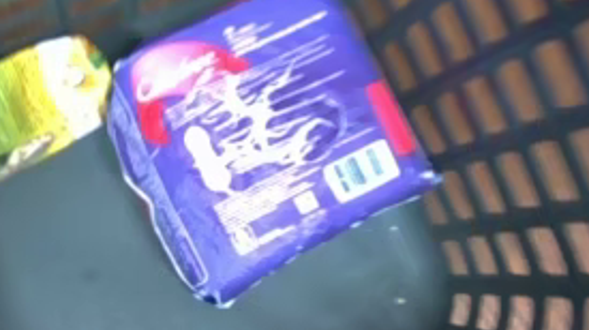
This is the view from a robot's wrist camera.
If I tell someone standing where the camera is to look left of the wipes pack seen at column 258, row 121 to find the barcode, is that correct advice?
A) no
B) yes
A)

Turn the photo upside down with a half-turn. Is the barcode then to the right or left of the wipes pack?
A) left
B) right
A)

